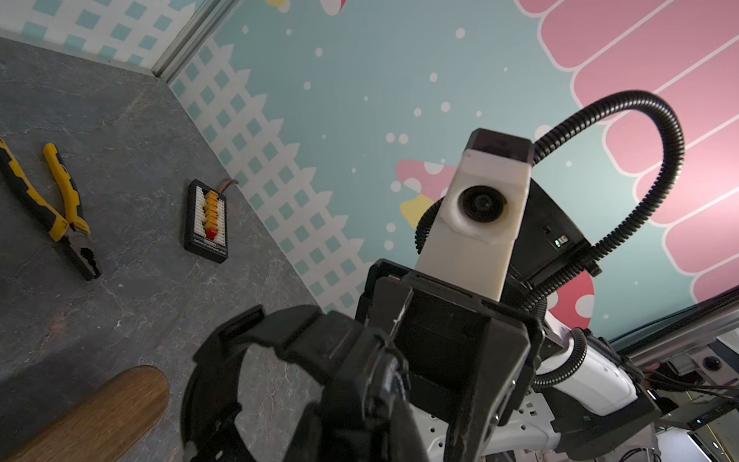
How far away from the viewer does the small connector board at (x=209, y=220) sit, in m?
Approximately 0.548 metres.
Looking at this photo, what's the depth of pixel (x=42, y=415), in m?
Approximately 0.269 metres.
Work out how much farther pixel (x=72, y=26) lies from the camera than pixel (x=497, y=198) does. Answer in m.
Approximately 0.371 metres.
